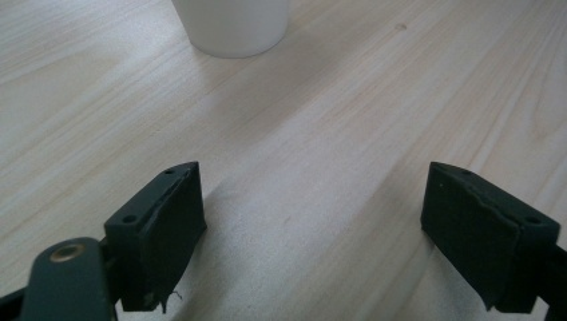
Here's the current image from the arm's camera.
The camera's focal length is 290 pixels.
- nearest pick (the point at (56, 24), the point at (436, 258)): the point at (436, 258)
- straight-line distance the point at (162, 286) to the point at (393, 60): 13.7 cm
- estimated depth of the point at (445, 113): 12.7 cm
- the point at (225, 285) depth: 9.3 cm
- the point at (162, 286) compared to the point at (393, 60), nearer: the point at (162, 286)
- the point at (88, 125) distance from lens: 12.6 cm
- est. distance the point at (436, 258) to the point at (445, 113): 6.5 cm
